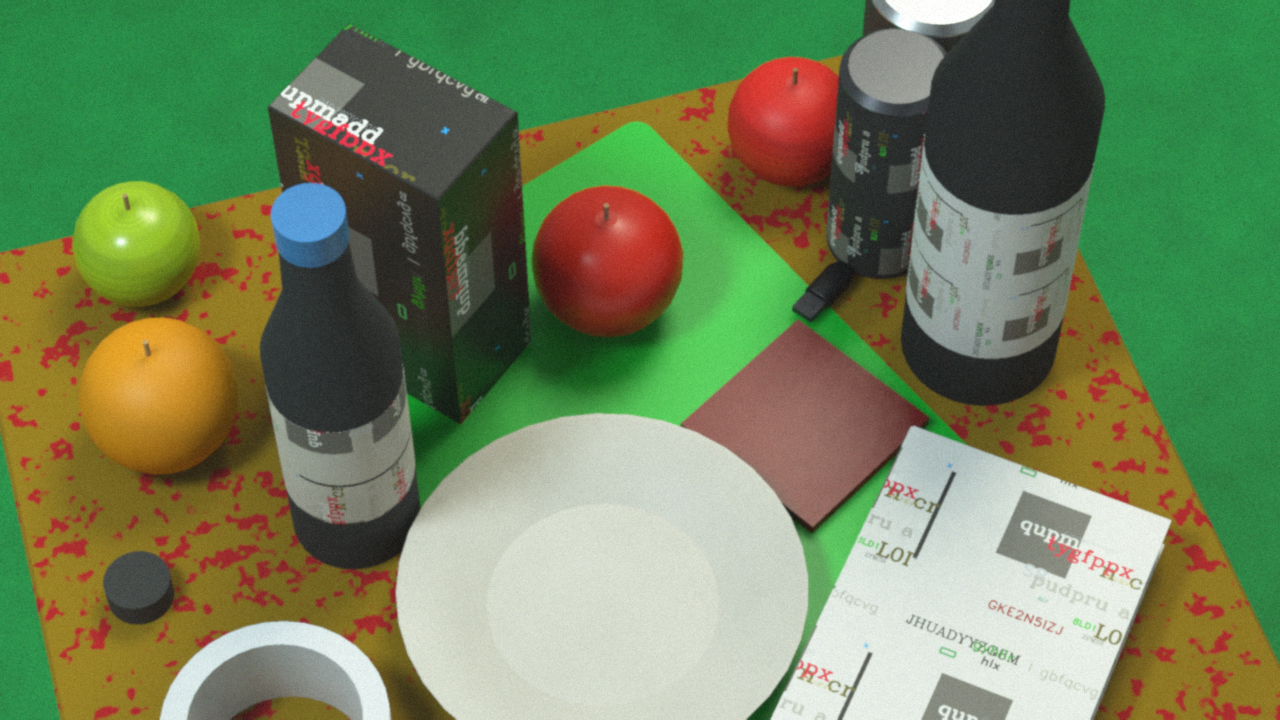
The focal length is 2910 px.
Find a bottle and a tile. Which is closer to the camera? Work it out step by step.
Bottle: pixel (336, 391), depth ~ 122.7 cm
Tile: pixel (808, 423), depth ~ 138.0 cm
Depths: 122.7 < 138.0
Closer: bottle
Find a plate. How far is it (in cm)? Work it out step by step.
Pixel: (602, 578)
Edges: (399, 567), (805, 567)
Size in the image = 805 - 399 = 406 px
Real size ~ 18.5 cm
Depth = focal length * real size / size in the image = 2910 * 18.5 / 406 = 132.6 cm
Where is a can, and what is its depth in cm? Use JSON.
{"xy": [879, 149], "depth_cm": 135.2}
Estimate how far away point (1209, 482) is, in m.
2.46
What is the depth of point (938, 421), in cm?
138.9
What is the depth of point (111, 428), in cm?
133.1
